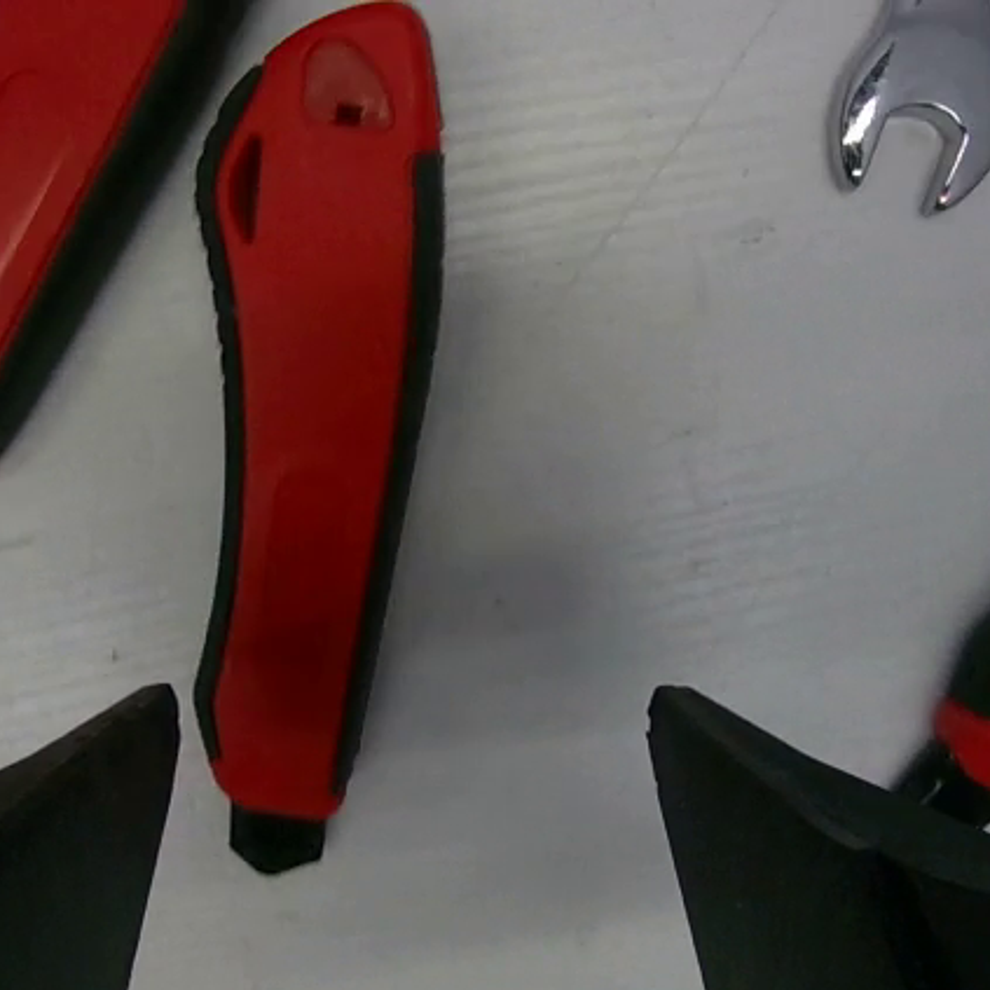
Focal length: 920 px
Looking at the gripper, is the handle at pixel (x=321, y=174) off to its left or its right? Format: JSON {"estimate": "left"}
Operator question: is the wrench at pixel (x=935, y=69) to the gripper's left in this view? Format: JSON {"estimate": false}
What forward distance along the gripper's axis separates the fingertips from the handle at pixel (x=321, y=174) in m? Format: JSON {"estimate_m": 0.055}
